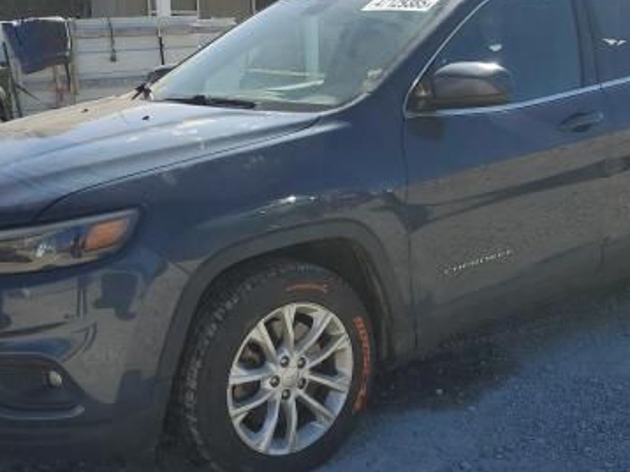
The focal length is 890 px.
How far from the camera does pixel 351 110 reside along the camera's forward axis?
3.32 m

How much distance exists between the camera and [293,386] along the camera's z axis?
10.5 ft

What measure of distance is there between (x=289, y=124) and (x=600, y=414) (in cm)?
181

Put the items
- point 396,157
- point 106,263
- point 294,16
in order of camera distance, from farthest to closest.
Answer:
1. point 294,16
2. point 396,157
3. point 106,263

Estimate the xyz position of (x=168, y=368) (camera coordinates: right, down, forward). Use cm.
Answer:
(-48, 43, 287)

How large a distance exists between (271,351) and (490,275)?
106cm

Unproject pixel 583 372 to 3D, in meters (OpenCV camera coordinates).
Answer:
(1.25, 0.64, 4.19)

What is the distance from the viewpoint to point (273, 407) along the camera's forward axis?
316 cm

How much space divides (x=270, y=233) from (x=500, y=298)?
1.23 m

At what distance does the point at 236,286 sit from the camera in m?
3.00

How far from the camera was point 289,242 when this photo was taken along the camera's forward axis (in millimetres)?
3057

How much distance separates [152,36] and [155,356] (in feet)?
24.2

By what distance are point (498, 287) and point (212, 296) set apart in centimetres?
134

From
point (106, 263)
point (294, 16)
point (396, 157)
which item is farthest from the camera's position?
point (294, 16)

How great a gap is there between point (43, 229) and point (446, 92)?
5.15ft

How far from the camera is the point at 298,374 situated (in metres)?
3.20

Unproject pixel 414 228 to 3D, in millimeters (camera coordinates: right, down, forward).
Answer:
(376, -30, 3380)

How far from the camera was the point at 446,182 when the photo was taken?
3.46 m

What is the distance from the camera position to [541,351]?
14.6ft

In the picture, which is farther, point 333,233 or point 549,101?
point 549,101

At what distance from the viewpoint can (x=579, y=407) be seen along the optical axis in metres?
3.83

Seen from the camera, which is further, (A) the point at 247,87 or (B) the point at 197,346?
(A) the point at 247,87

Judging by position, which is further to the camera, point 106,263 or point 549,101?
point 549,101
